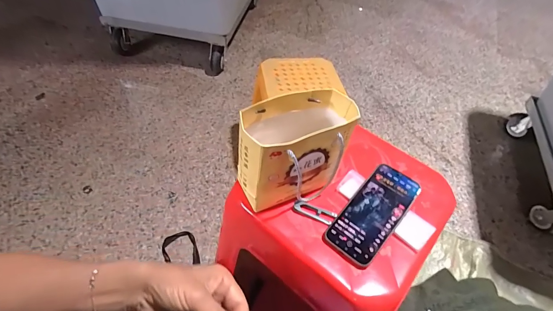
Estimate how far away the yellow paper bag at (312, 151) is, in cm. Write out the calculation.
Opposite edges: (239, 117), (360, 117)
True span across the line of sight ≈ 18.3 cm
Apparent span = 360 - 239 = 121 px
Focal length ≈ 320 px
Depth = focal length * true span / apparent span = 320 * 18.3 / 121 = 48.4 cm
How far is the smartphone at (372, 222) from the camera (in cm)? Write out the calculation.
Opposite edges: (401, 173), (342, 254)
True span across the line of sight ≈ 15.3 cm
Apparent span = sqrt((401 - 342)^2 + (254 - 173)^2) = 100 px
Depth = focal length * true span / apparent span = 320 * 15.3 / 100 = 49.0 cm
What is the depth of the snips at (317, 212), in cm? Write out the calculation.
Opposite edges: (294, 203), (333, 219)
True span across the line of sight ≈ 6.6 cm
Apparent span = sqrt((333 - 294)^2 + (219 - 203)^2) = 42 px
Depth = focal length * true span / apparent span = 320 * 6.6 / 42 = 50.3 cm
